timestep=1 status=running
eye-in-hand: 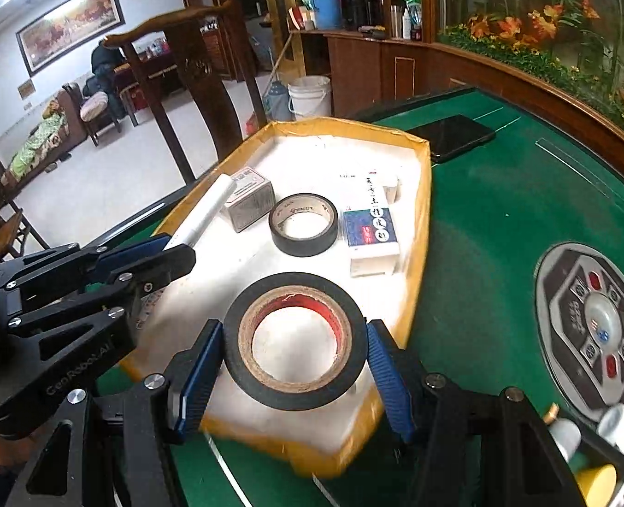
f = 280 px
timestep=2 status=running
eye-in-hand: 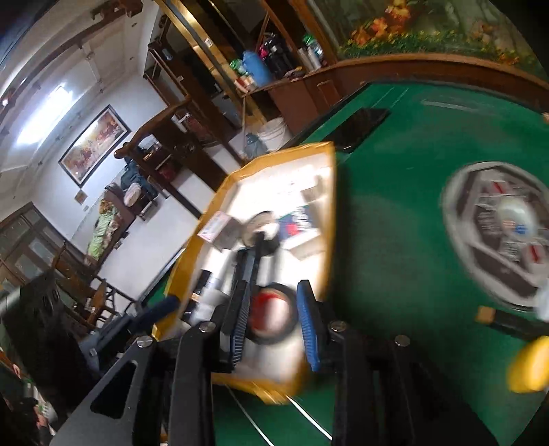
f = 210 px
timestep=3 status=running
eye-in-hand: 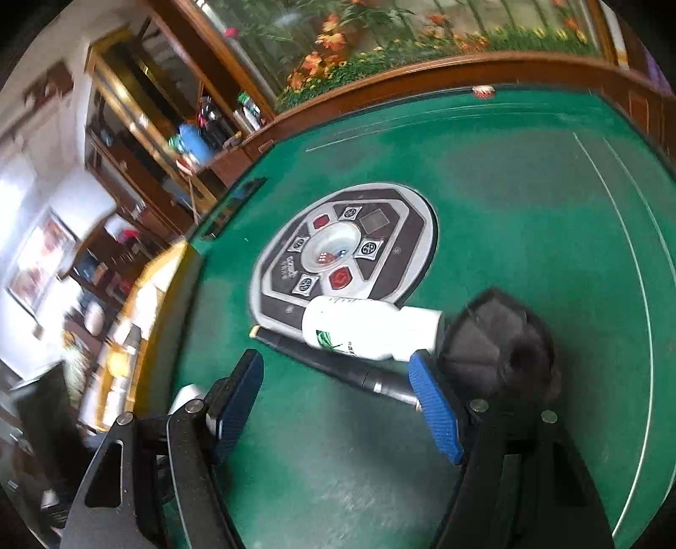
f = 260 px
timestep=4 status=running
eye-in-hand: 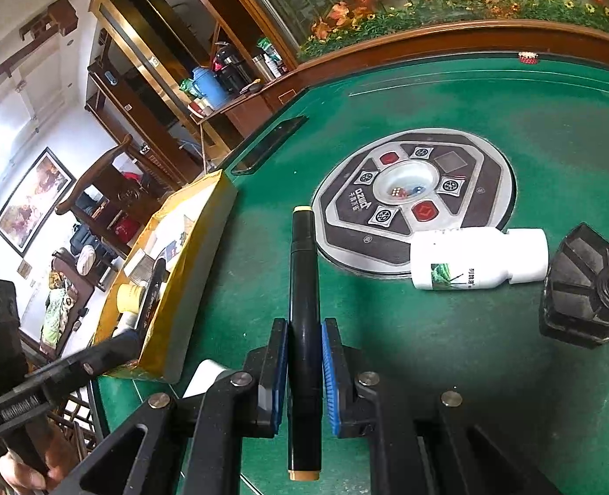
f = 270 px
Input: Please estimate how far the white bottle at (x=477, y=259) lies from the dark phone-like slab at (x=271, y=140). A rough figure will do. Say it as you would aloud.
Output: forty-one centimetres
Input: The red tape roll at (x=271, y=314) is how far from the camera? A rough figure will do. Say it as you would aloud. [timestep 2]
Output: twenty centimetres
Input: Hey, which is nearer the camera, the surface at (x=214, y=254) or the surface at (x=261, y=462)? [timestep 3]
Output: the surface at (x=261, y=462)
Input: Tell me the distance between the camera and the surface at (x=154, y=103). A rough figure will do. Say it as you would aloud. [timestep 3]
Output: one hundred thirty-five centimetres
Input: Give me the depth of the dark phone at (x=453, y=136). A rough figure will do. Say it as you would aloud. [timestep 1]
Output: thirty-three centimetres
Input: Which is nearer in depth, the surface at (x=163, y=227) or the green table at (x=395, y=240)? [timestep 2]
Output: the green table at (x=395, y=240)
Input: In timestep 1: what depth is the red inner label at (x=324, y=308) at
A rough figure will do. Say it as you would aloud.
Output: twelve centimetres
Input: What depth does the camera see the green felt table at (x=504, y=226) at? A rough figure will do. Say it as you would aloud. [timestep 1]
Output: twenty-three centimetres
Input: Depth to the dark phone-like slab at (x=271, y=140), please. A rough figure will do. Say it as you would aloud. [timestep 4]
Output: forty-five centimetres
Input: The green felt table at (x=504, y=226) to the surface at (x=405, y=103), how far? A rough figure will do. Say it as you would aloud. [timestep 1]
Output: twenty-nine centimetres
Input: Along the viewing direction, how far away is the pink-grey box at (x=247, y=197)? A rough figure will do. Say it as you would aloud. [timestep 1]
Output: twenty-three centimetres
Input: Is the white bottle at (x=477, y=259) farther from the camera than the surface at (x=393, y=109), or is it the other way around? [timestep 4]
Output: the surface at (x=393, y=109)
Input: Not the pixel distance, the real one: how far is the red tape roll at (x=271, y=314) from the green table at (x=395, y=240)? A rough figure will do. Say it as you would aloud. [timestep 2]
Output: fourteen centimetres
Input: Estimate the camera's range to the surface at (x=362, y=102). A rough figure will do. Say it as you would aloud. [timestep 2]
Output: forty-one centimetres
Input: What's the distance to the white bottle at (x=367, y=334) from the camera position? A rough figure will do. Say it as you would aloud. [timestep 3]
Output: thirteen centimetres
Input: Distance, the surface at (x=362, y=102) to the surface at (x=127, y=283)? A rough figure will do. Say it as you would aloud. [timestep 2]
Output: two hundred ninety centimetres
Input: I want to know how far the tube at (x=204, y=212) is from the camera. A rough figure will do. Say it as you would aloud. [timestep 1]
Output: seventeen centimetres
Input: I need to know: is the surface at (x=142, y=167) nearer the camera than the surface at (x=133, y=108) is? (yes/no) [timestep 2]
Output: yes
